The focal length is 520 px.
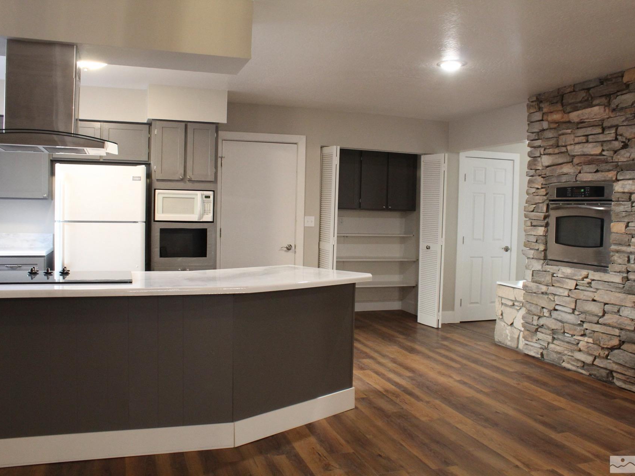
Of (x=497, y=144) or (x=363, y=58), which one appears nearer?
(x=363, y=58)

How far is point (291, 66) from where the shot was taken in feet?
13.2

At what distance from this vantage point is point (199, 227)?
4.86 m

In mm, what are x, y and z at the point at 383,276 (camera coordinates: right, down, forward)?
(855, 494, 6711)

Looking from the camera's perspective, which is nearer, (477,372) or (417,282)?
(477,372)

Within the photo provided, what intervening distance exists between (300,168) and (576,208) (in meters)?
2.78

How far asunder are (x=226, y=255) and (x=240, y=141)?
1212mm

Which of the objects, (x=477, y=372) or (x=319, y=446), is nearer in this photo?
(x=319, y=446)

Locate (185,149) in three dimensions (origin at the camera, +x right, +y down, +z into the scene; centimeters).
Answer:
(-122, -82, 479)

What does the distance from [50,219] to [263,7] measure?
3.38 metres

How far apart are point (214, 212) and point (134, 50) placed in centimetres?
225

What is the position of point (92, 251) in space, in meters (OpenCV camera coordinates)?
(-1.94, 0.12, 4.50)

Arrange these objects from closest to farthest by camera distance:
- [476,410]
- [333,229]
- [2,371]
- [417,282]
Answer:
[2,371], [476,410], [333,229], [417,282]

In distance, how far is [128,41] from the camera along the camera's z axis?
2.74 m

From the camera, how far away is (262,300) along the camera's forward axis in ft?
9.40

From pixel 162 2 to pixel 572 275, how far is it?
12.1 feet

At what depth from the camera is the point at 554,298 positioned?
14.7ft

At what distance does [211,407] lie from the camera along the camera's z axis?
2.77 meters

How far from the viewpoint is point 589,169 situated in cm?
419

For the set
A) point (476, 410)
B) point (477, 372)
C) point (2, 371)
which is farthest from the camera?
point (477, 372)

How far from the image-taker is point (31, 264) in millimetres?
4616

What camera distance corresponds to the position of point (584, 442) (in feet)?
9.58

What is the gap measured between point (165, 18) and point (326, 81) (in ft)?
6.36
